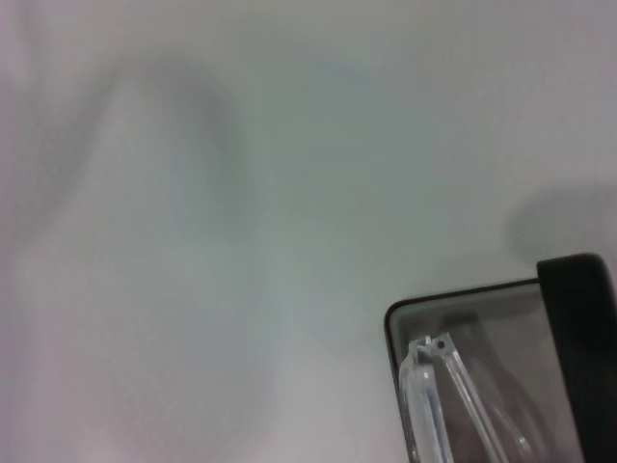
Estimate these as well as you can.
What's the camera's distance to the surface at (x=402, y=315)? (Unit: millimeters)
Approximately 246 mm.
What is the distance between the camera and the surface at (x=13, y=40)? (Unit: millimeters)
Approximately 280 mm.
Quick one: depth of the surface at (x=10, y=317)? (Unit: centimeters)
Approximately 25.4 cm.
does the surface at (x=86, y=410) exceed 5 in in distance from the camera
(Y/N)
Y.
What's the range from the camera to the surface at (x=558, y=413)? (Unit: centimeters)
Approximately 23.6 cm.
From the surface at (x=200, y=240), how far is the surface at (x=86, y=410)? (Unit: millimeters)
Approximately 84 mm.
